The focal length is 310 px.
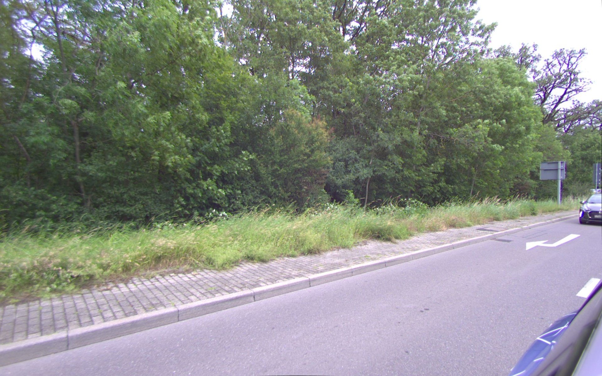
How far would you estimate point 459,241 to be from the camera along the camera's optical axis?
819 cm

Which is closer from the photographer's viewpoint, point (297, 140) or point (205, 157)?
point (205, 157)

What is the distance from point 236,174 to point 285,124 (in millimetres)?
2593

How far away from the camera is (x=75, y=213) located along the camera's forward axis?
9045 mm

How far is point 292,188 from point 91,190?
6.69 meters

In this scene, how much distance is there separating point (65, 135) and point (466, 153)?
20.8 m

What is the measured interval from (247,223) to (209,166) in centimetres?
535

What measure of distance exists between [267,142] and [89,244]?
7.28 m

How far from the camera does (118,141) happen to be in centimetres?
928

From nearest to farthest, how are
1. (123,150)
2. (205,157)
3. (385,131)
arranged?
(123,150)
(205,157)
(385,131)

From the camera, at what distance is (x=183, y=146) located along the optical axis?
10.6m

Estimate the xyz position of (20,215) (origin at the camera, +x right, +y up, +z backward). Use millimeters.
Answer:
(-8215, -889, -9243)

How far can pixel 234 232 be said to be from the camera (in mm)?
6322

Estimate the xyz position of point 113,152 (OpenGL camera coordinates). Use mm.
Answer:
(-5337, 895, -9059)

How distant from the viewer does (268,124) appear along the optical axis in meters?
12.2

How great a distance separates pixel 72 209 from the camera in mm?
8979

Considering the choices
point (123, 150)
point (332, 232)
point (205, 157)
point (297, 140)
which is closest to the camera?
point (332, 232)

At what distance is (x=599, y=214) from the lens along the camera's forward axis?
14187mm

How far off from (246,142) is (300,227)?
25.5 feet

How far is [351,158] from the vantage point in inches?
694

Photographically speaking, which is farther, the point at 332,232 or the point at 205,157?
the point at 205,157

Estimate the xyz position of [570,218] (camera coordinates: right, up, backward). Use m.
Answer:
(14.78, -1.77, -16.80)

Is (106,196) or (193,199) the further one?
(193,199)
